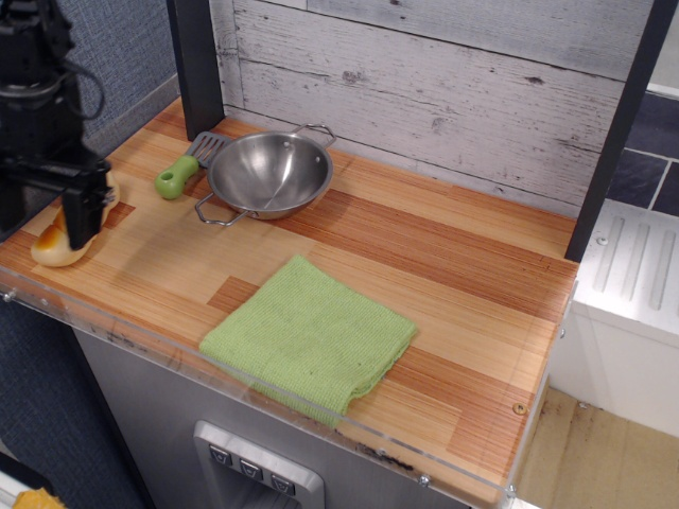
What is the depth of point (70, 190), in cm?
39.9
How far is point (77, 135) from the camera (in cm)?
42.4
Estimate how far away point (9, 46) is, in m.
0.356
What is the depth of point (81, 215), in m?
0.408
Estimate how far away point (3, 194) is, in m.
0.427
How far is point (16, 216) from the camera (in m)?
0.446
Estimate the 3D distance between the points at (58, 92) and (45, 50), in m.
0.029
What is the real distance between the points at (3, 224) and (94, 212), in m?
0.062
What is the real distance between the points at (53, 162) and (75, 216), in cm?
3.6
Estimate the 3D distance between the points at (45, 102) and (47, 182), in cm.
5.5
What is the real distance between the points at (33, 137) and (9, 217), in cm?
8.1
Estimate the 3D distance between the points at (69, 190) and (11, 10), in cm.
10.7
